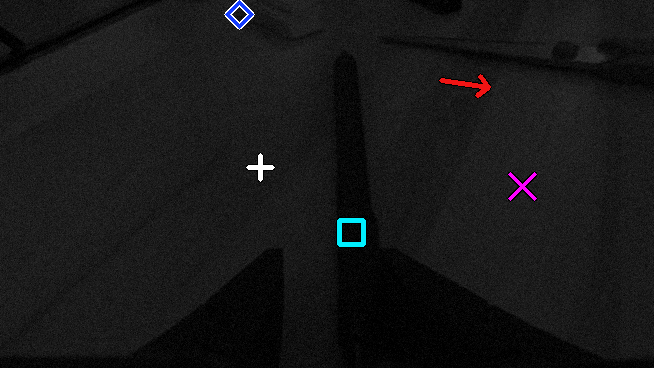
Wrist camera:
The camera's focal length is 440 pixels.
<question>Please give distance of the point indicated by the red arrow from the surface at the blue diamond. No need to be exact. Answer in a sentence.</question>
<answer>distance from the point indicated by the red arrow to the surface at the blue diamond is roughly 13 cm</answer>
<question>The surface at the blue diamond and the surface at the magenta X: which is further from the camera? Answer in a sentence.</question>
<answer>Between the surface at the blue diamond and the surface at the magenta X, the greater distance from the camera belongs to the surface at the blue diamond.</answer>
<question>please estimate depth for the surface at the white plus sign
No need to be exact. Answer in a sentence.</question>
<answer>The camera sees the surface at the white plus sign at a depth of 14 cm.</answer>
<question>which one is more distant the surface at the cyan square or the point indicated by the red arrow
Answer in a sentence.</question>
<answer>Checking the surface at the cyan square against the point indicated by the red arrow, the farther from the camera turns out to be the point indicated by the red arrow.</answer>
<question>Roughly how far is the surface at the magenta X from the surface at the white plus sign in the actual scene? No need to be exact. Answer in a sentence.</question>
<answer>A string stretched from the surface at the magenta X to the surface at the white plus sign would measure 8 cm.</answer>
